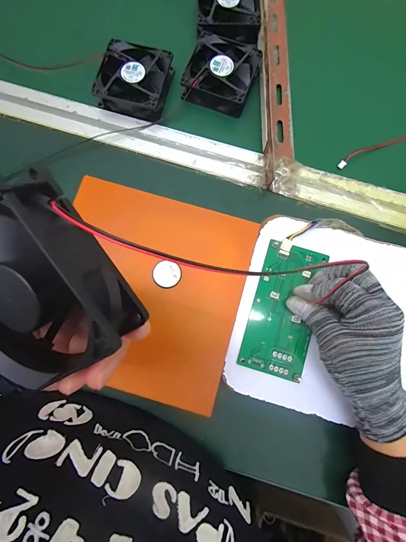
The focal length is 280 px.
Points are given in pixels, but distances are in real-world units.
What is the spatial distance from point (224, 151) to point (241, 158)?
0.89 inches

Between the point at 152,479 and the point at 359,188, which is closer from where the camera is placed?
the point at 152,479

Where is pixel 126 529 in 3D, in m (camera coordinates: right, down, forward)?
(-0.051, 0.172, 0.188)

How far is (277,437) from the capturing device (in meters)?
0.32

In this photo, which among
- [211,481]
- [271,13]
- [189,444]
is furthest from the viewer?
[271,13]

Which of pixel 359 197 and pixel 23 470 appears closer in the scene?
pixel 23 470

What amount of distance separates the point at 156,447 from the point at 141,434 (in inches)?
0.71

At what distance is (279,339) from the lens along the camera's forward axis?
0.29m

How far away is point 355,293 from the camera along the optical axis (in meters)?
0.23

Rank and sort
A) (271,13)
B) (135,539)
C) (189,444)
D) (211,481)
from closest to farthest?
(135,539) < (211,481) < (189,444) < (271,13)

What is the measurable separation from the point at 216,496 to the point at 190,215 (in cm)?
26.2

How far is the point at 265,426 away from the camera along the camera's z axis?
1.061 feet

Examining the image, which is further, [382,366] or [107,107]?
[107,107]

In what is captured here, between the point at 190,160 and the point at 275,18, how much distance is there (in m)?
0.23

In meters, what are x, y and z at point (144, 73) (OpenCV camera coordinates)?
(-0.069, -0.235, 0.336)

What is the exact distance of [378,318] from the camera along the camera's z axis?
220 millimetres

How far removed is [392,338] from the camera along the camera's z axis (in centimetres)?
21.8

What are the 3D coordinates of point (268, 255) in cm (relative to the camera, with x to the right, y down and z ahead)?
(7.0, -1.7, 30.2)

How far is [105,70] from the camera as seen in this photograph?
1.121ft

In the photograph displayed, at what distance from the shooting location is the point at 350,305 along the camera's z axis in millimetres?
233

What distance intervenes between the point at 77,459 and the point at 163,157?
311 mm

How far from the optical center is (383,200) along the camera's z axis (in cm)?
33.4

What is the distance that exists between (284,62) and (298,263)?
26.7cm
